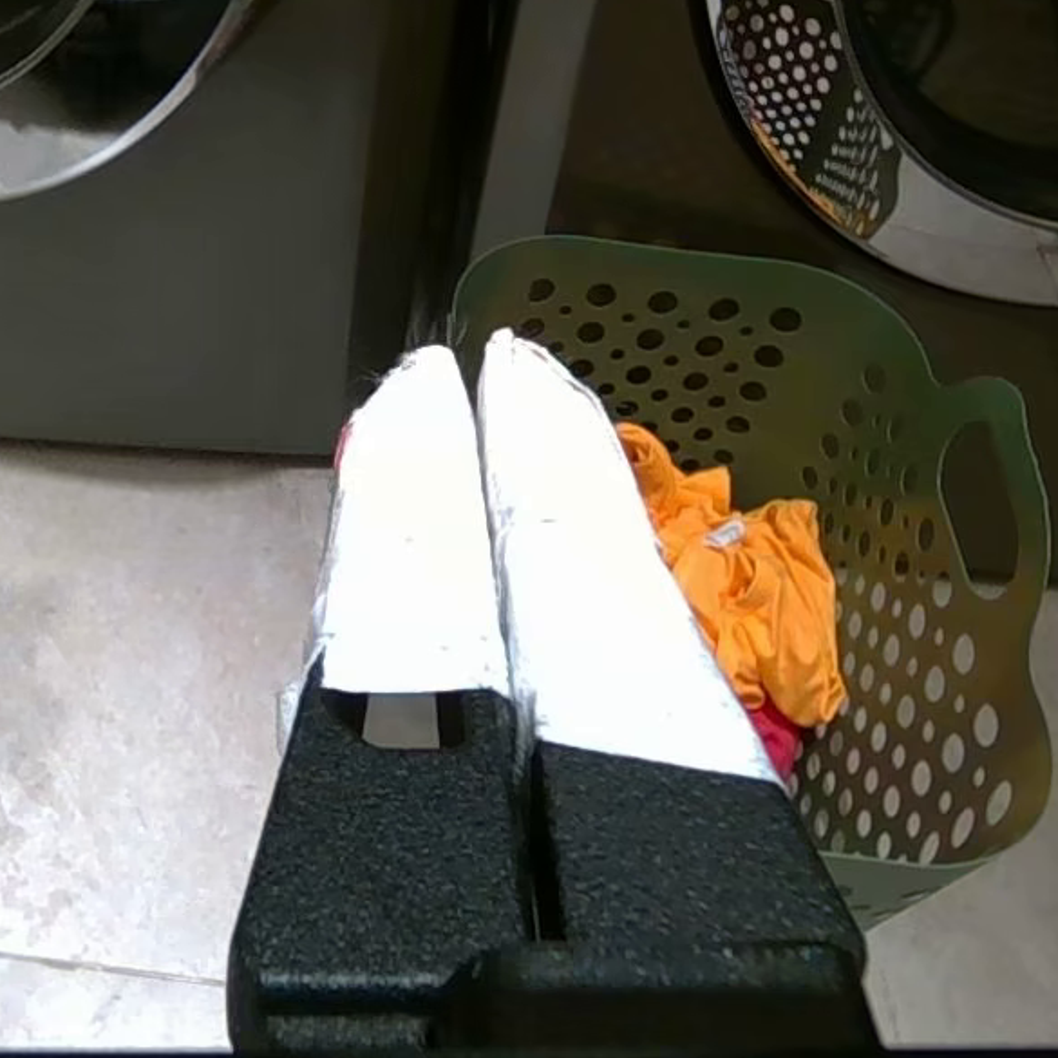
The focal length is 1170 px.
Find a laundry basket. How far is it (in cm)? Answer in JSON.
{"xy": [744, 353], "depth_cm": 76.3}
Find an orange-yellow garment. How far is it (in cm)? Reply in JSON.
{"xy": [753, 574], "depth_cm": 71.2}
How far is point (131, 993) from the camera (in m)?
0.688
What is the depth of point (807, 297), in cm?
72.8
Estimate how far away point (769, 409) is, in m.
0.781
